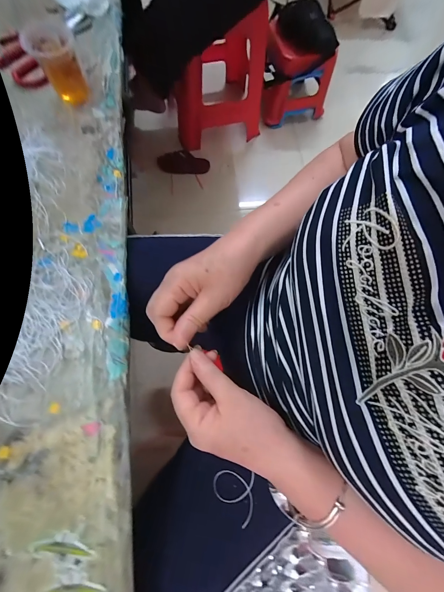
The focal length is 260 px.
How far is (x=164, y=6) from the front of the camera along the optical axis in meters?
0.826

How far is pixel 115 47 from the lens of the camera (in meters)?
0.445

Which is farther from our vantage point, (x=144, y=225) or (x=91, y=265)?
(x=144, y=225)

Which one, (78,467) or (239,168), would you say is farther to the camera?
(239,168)

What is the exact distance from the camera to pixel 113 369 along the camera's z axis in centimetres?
30.6

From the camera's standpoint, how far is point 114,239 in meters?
0.353

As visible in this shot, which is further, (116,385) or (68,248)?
(68,248)

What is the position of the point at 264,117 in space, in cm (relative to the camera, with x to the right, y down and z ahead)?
(19.2, -80.0, 115.9)

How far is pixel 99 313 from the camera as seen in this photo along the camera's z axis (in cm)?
32.1

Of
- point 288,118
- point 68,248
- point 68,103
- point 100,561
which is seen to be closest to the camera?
point 100,561

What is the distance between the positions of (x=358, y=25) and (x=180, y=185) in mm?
1288

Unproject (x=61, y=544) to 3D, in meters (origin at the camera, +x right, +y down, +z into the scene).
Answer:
(-0.161, 0.249, 0.260)

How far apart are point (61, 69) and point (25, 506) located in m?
0.556

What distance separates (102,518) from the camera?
0.878ft

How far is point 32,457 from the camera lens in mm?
279

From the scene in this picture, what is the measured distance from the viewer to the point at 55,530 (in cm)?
26.2

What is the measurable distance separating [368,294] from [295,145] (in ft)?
4.739

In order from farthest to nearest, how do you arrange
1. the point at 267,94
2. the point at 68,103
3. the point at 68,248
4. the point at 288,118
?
the point at 288,118, the point at 267,94, the point at 68,103, the point at 68,248

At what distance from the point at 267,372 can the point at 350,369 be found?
0.114m

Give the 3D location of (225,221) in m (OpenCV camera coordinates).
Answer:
(0.017, -0.327, 1.138)

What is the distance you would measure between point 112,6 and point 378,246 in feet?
2.097

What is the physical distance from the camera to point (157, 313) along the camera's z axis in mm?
240

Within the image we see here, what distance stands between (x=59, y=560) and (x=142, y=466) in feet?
2.223
